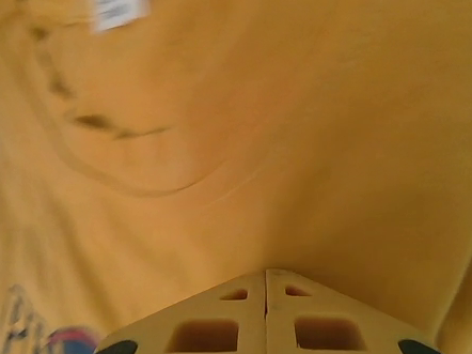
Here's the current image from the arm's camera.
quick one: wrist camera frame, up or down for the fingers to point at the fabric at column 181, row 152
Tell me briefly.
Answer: Shift up, then it points at the fabric at column 181, row 152.
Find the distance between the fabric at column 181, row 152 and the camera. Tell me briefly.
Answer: I'd say 5 inches.
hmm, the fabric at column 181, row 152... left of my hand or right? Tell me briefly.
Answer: Easy: left.
